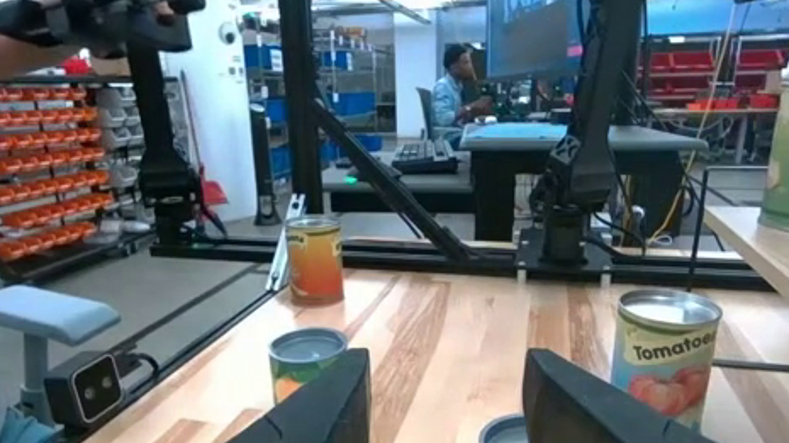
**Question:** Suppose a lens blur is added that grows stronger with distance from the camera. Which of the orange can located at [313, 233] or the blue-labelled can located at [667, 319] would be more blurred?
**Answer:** The orange can.

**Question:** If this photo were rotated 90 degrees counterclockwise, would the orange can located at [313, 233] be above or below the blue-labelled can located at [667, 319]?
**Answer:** Below.

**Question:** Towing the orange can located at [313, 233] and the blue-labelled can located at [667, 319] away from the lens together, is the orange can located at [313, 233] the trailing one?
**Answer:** No.

